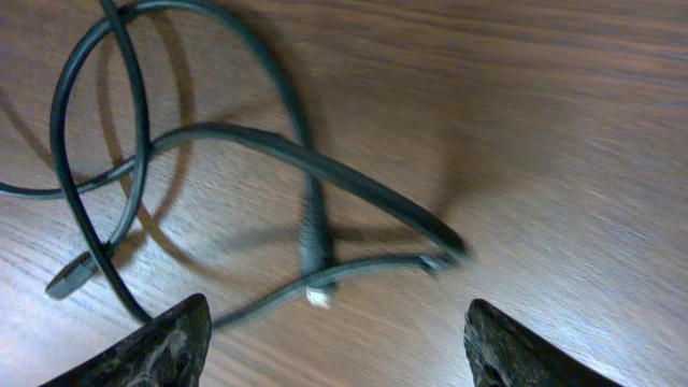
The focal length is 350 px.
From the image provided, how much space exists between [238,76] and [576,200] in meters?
0.139

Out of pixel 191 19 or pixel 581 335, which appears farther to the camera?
pixel 191 19

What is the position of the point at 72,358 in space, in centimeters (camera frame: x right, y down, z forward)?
(-17.9, 11.1, 23.1)

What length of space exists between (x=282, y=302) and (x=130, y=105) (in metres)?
0.124

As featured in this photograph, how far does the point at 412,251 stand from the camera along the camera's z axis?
14.0 centimetres

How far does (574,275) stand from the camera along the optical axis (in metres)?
0.122

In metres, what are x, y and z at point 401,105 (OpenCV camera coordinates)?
(0.023, -0.032, 0.131)

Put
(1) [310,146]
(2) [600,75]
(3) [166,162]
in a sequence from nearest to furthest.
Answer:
(2) [600,75]
(1) [310,146]
(3) [166,162]

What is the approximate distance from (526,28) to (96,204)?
0.224 m

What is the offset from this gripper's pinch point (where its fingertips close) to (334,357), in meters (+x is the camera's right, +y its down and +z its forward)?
(-0.003, 0.042, 0.067)

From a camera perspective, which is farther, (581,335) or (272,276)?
(272,276)

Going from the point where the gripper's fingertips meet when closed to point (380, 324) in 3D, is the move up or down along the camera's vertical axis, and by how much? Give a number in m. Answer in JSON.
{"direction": "down", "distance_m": 0.022}

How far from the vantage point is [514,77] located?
4.59 inches

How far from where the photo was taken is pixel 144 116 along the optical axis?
0.169 metres

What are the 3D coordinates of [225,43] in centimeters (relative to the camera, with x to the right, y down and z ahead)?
(-5.0, -6.4, 15.0)

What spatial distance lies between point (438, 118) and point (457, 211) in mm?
35

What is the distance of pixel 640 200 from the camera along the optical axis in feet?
0.365

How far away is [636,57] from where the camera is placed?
10.5 centimetres

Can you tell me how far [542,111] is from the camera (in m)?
0.116

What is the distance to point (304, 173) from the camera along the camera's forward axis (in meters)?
0.149

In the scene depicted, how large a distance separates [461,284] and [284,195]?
0.082 m

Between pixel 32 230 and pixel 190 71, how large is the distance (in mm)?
163

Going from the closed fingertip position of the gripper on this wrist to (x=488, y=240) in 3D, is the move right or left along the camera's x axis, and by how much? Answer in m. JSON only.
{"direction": "right", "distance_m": 0.055}

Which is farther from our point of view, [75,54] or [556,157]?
[75,54]

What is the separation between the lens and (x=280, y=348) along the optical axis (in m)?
0.172

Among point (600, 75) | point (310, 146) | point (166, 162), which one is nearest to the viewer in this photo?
point (600, 75)

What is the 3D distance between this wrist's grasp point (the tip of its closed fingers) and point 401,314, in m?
0.060
